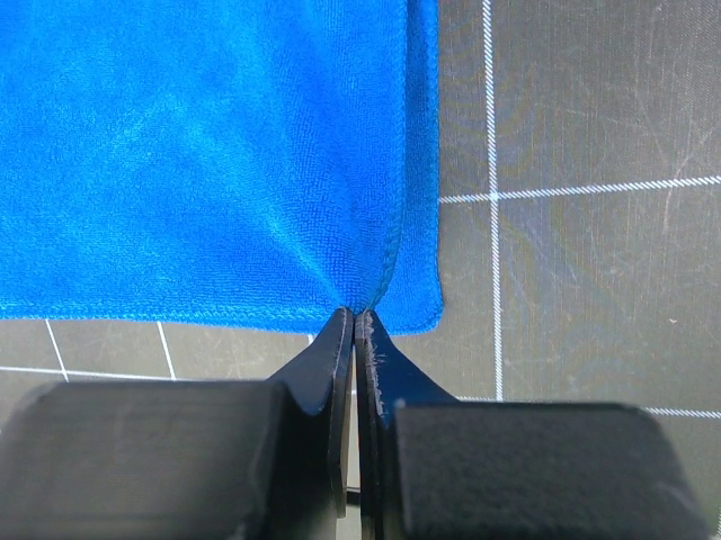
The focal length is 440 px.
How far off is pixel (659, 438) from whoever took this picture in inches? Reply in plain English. Maybe 1.3 in.
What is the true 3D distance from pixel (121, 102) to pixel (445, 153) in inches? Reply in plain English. 6.4 in or so.
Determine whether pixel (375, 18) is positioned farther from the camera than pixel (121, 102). nope
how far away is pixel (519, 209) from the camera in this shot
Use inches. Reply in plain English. The depth is 7.9 in.
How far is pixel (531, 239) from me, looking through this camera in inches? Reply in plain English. Looks like 8.0 in.
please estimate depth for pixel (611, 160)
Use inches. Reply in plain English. Depth: 7.2 in.
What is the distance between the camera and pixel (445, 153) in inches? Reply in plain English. Looks like 8.0 in.
